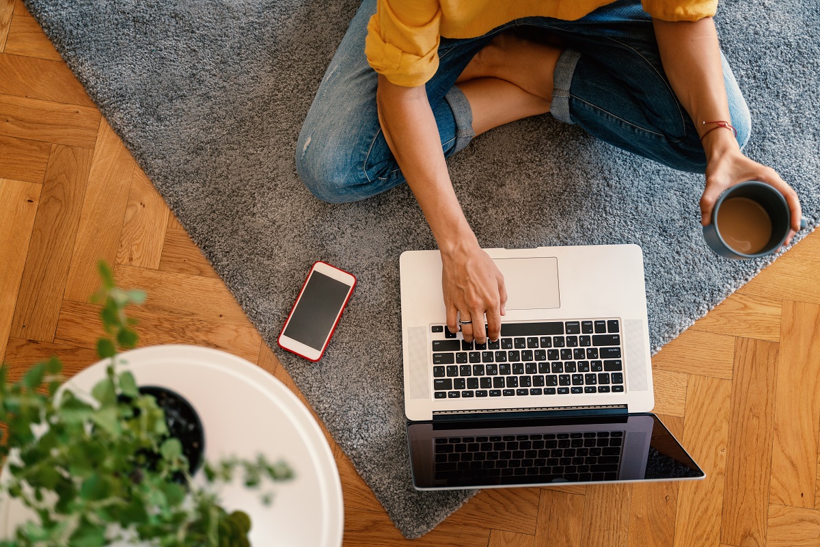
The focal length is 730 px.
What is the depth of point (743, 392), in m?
1.103
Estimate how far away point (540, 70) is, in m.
1.057
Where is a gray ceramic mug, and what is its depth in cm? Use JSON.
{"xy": [771, 209], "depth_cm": 84.2}
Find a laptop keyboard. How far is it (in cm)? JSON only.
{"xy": [530, 361], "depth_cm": 101.8}
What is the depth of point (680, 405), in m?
1.098
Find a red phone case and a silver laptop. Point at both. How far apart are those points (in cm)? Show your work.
Red phone case: at (333, 324), depth ≈ 108.6 cm
Silver laptop: at (536, 375), depth ≈ 101.6 cm
Offset across the image ≈ 29.5 cm
Depth offset = 108.6 - 101.6 = 7.0 cm
Total distance = √(offset across the image² + depth offset²) = √(29.5² + 7.0²) = 30.3 cm
